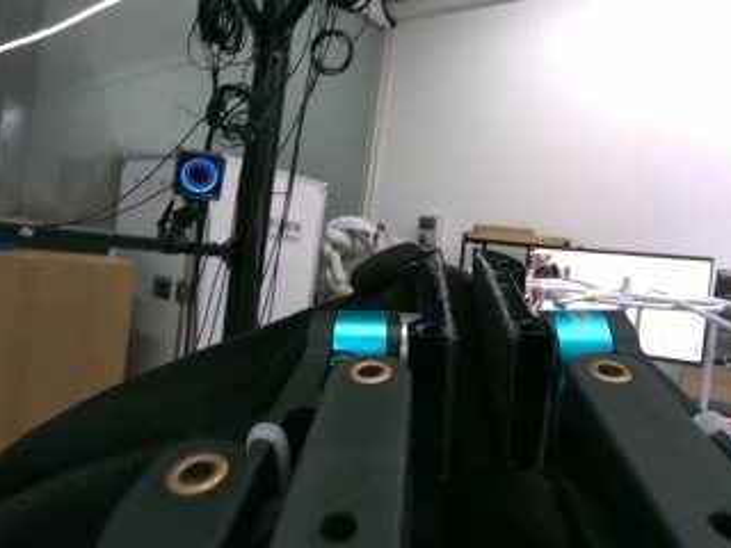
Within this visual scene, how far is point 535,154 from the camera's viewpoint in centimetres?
326.2

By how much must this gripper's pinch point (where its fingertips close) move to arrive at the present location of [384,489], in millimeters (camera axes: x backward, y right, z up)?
(61, -16, -16)

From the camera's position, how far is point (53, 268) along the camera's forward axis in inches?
73.61

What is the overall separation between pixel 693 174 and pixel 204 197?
8.786ft

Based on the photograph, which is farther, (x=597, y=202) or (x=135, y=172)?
(x=597, y=202)

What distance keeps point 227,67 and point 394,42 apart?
2.875m

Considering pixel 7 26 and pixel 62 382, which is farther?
pixel 7 26

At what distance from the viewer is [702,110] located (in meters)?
2.673

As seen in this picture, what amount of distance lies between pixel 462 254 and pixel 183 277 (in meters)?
1.956

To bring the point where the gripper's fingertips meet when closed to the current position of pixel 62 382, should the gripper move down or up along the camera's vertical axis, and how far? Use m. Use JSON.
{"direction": "down", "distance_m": 0.398}

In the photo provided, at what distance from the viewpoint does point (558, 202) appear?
3160 millimetres

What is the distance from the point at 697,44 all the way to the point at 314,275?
2.577m

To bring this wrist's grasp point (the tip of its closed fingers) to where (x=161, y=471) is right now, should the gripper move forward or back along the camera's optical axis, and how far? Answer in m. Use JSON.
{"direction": "back", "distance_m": 0.055}

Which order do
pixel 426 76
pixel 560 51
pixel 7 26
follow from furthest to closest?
1. pixel 426 76
2. pixel 560 51
3. pixel 7 26

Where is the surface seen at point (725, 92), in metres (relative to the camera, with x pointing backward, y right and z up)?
(-2.610, 2.021, 1.022)

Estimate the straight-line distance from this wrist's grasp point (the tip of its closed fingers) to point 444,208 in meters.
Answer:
3.632

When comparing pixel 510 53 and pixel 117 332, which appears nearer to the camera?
pixel 117 332

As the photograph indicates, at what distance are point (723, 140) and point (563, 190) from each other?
0.915 metres

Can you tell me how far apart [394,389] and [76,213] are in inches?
117.58

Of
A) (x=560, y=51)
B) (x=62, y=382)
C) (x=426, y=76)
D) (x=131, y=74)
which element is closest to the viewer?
(x=62, y=382)

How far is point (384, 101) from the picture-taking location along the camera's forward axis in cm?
404.2

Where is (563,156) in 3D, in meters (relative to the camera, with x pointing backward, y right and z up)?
(-3.148, 1.295, 0.771)

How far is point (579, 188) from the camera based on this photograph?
10.109 feet

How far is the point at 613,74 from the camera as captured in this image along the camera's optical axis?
9.786 ft

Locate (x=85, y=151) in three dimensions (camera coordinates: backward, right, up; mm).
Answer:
(-2651, -1422, 625)

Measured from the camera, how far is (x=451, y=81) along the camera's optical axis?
12.139 feet

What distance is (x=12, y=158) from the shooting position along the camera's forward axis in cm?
245.0
